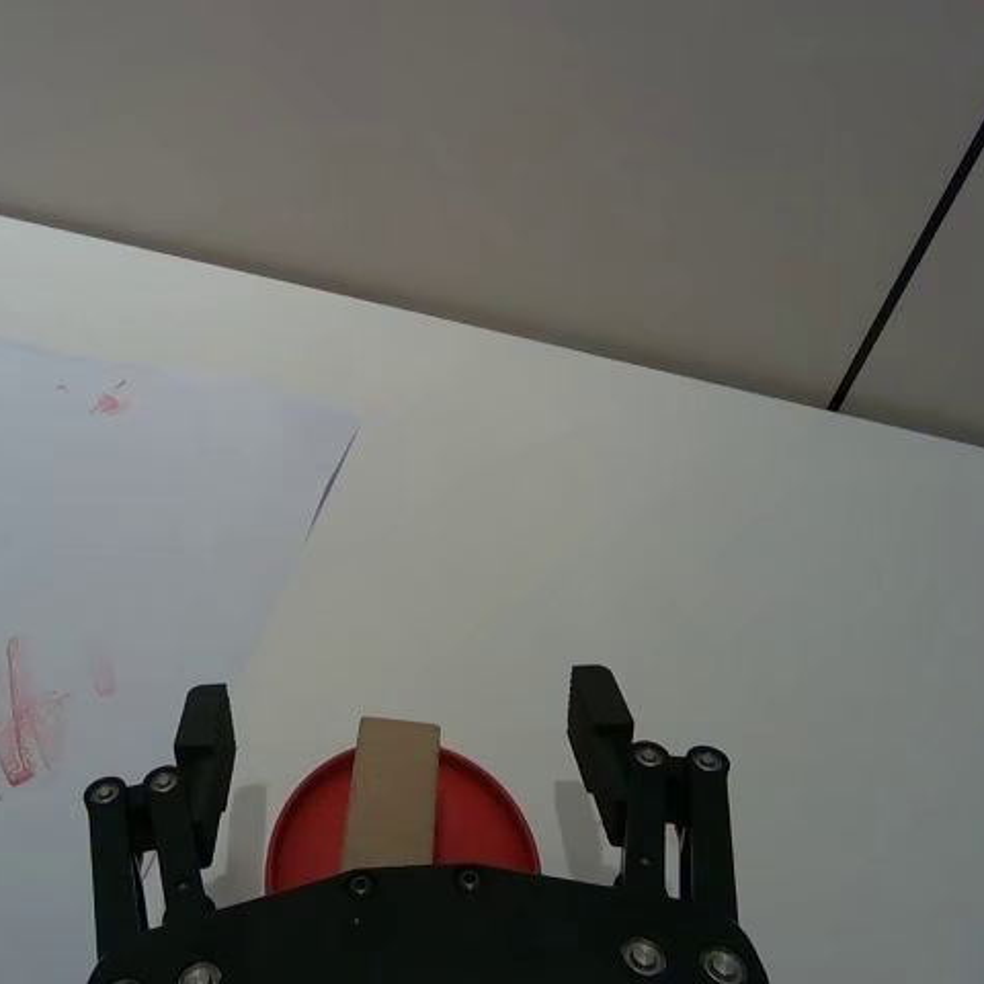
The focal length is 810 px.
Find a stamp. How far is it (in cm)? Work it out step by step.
Location: (394, 792)
Endpoints: (351, 793), (437, 798)
Size in the image = √((437 - 351)² + (798 - 793)²) = 86 px
Actual size ≈ 1.8 cm
Depth = focal length × actual size / size in the image = 810 × 1.8 / 86 = 17.0 cm
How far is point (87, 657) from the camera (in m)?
0.233
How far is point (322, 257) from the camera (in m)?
0.368
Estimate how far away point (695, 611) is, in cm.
25.5
